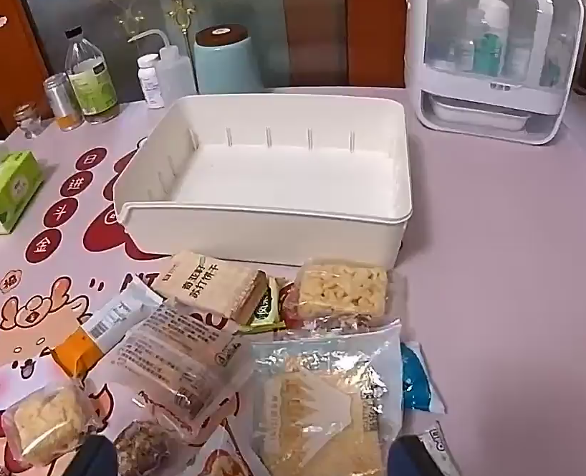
- closer to camera (the spot at 18,386 vs the spot at 415,217): The spot at 18,386.
- d(the spot at 563,469, the spot at 364,64): 28.5 inches.
- extra camera distance the spot at 364,64 compared to the spot at 191,215: 13.9 inches.
